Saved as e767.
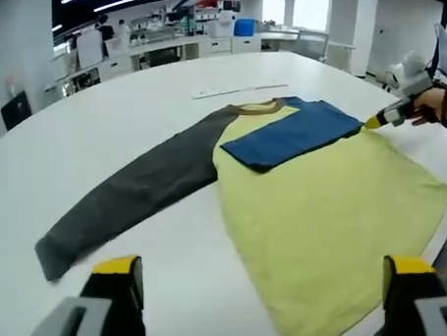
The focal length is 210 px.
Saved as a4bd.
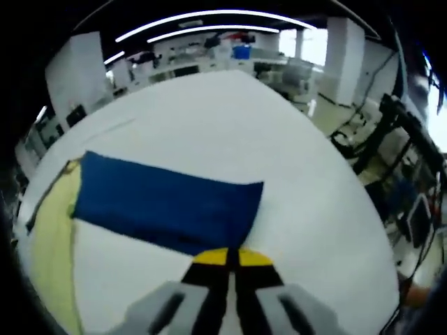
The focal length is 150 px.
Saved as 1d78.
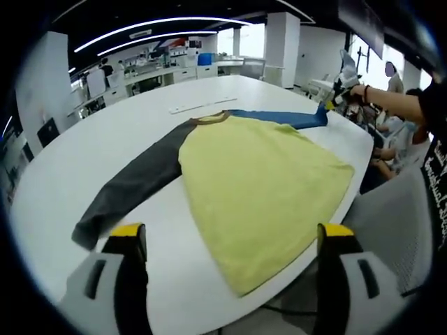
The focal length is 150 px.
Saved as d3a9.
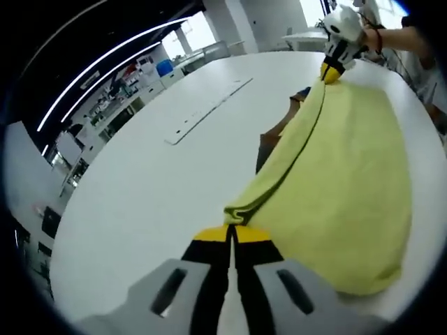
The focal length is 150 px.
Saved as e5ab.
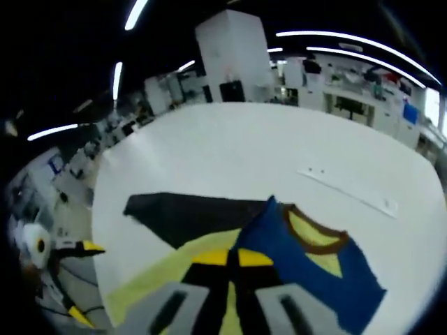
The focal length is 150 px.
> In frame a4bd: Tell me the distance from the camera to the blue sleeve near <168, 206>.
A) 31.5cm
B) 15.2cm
B
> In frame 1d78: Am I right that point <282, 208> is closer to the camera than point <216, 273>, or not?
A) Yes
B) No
B
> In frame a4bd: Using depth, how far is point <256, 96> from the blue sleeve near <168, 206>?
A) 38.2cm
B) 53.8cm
A
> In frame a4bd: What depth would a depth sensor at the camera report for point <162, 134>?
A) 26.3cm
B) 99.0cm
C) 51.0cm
A
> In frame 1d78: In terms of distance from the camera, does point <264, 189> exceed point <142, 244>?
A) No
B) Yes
B
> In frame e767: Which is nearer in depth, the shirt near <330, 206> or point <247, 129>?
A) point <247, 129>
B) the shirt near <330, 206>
B
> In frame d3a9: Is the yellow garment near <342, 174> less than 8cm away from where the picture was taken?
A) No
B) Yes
A
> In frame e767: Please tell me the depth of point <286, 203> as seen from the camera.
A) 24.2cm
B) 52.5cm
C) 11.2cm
A
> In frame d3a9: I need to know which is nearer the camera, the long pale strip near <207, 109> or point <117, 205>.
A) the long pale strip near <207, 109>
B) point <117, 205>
B
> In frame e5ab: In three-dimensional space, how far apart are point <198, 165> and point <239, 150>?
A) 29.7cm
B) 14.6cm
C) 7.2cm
B
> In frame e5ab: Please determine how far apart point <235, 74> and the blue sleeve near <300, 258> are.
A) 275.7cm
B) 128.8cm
A
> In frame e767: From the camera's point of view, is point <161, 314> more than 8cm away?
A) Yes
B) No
A
